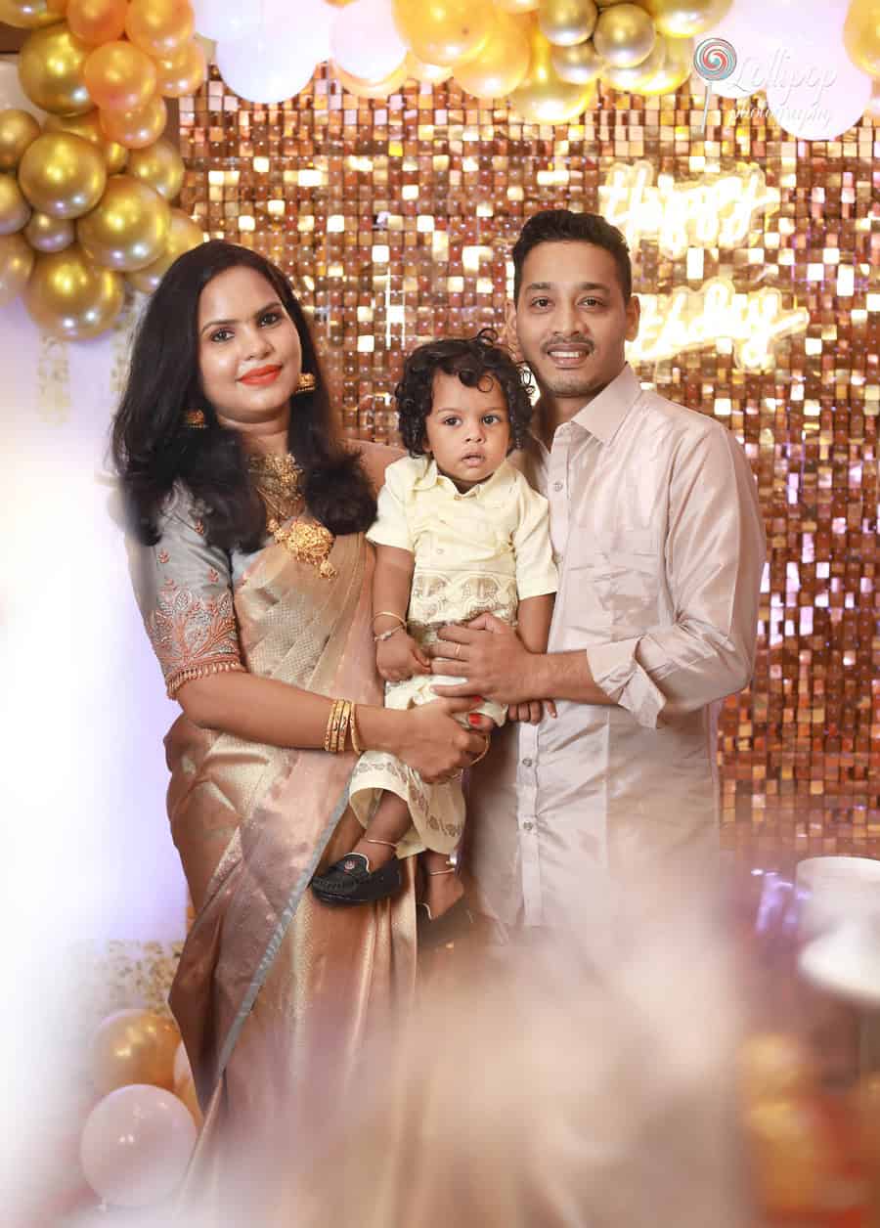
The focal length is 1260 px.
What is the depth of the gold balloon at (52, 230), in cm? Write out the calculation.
Opposite edges: (23, 232), (74, 232)
True size ≈ 11.3 cm
Size in the image = 74 - 23 = 51 px
Distance from the camera = focal length × true size / size in the image = 1260 × 11.3 / 51 = 279.2 cm
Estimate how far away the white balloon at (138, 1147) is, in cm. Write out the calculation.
Opposite edges: (138, 1084), (138, 1208)
True size ≈ 22.7 cm
Size in the image = 1208 - 1084 = 124 px
Distance from the camera = focal length × true size / size in the image = 1260 × 22.7 / 124 = 230.7 cm
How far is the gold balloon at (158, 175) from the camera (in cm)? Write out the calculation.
Opposite edges: (130, 153), (180, 190)
True size ≈ 14.5 cm
Size in the image = √((180 - 130)² + (190 - 153)²) = 62 px
Distance from the camera = focal length × true size / size in the image = 1260 × 14.5 / 62 = 294.7 cm
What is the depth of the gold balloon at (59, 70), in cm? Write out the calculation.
Opposite edges: (56, 25), (56, 115)
True size ≈ 19.4 cm
Size in the image = 115 - 25 = 90 px
Distance from the camera = focal length × true size / size in the image = 1260 × 19.4 / 90 = 271.6 cm
